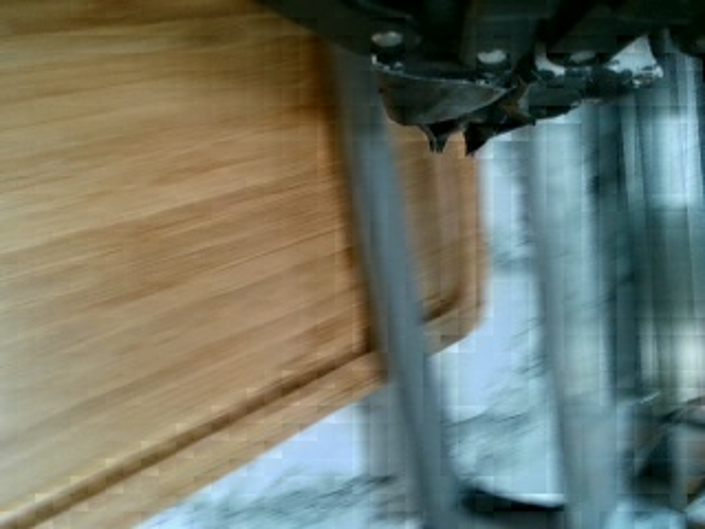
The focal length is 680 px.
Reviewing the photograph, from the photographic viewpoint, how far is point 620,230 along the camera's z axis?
0.369 metres

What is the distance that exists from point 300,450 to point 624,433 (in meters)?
0.223

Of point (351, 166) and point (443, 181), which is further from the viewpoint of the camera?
point (443, 181)

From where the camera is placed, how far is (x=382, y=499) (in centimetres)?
28.3

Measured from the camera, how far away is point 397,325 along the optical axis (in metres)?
0.236

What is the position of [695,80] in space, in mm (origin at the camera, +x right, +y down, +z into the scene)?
(163, -88, 329)

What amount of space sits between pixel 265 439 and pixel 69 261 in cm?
8.6

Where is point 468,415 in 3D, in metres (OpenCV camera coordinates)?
(0.053, 0.069, 0.315)

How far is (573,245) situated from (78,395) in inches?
10.32

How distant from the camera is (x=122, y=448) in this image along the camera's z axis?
0.630ft

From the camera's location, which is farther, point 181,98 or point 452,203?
point 452,203

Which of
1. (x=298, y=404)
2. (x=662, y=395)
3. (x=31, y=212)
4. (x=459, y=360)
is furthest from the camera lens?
(x=662, y=395)

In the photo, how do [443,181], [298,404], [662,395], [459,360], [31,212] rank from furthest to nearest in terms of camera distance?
1. [662,395]
2. [459,360]
3. [443,181]
4. [298,404]
5. [31,212]

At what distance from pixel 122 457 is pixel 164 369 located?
1.05 inches

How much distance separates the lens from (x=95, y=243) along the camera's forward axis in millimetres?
183

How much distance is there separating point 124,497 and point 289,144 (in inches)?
4.64

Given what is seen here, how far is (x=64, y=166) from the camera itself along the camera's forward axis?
17.7 centimetres

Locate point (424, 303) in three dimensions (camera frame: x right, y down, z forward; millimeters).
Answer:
(28, 15, 267)

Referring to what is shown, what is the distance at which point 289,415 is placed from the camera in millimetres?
227

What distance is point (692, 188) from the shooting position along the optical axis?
34.3 centimetres

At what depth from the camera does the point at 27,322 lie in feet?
0.570

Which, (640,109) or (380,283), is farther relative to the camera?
(640,109)
